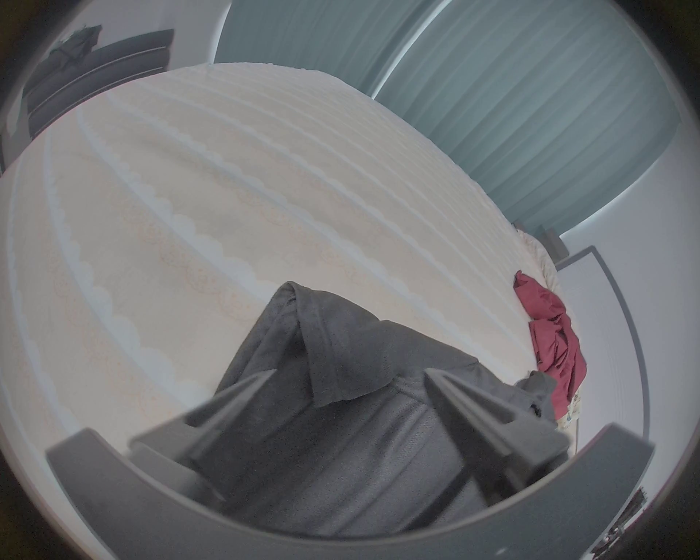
camera to the surface at [317, 173] longer than camera to the surface at [268, 226]? (Y/N) -> Y
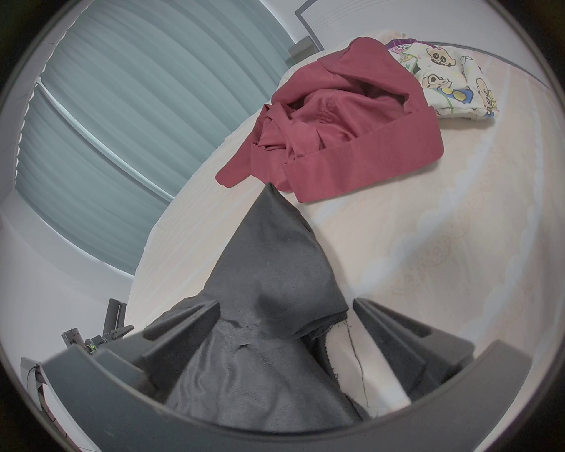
camera to the surface at [224, 130] longer than camera to the surface at [157, 270]? (Y/N) -> Y
